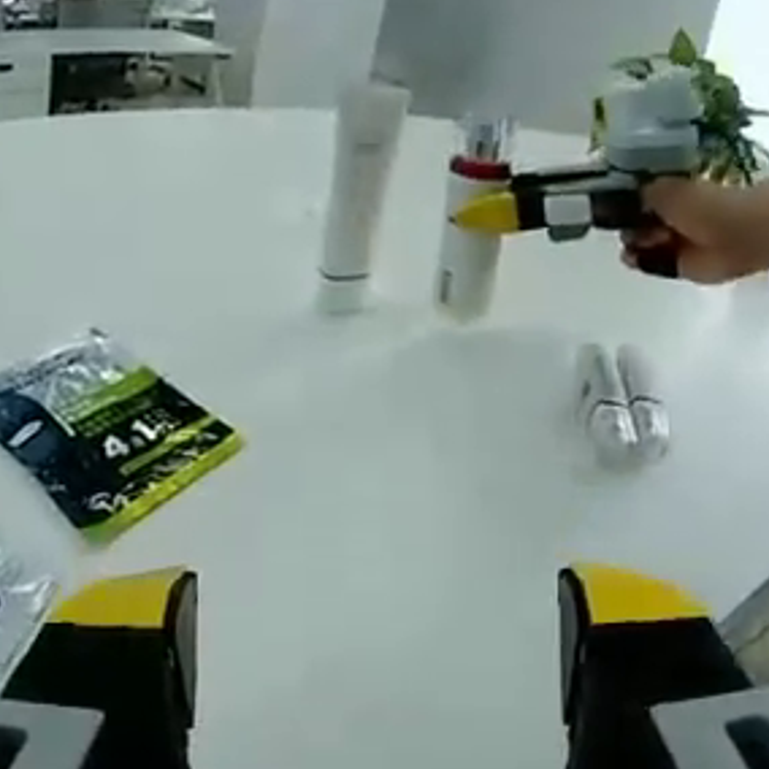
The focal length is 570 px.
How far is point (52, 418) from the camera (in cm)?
30.0
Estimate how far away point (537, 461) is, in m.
0.35
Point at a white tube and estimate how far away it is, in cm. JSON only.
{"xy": [372, 112], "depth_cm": 40.1}
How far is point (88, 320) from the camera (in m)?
0.40
